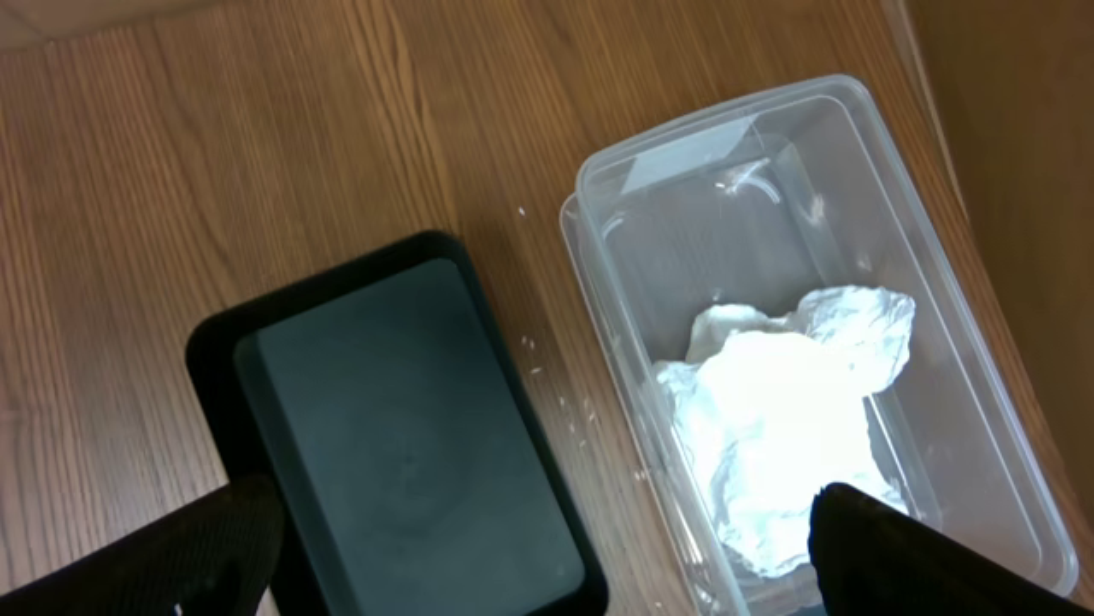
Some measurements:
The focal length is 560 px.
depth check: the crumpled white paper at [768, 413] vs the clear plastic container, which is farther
clear plastic container
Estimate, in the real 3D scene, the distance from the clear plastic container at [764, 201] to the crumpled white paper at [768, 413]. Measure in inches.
6.6
